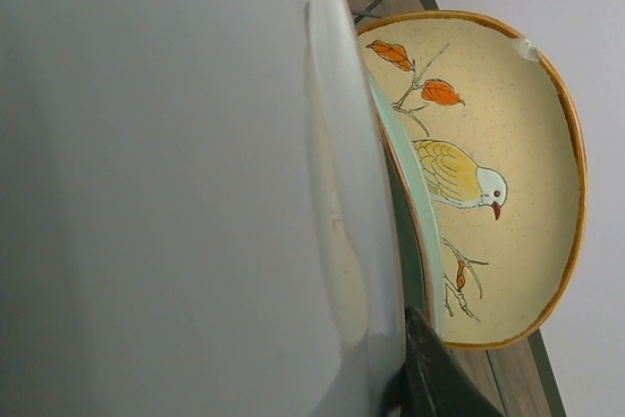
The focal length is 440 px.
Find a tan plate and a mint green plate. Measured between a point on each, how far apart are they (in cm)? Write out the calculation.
Tan plate: at (484, 108), depth ~ 23.9 cm
Mint green plate: at (422, 264), depth ~ 14.3 cm
Difference in the image plane ~ 8.1 cm
Depth difference = 23.9 - 14.3 = 9.6 cm
Distance = sqrt(difference in the image plane**2 + depth difference**2) = sqrt(8.1**2 + 9.6**2) = 12.6 cm
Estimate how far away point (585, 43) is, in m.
0.420
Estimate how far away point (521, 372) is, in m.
0.473
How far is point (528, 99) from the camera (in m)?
0.215
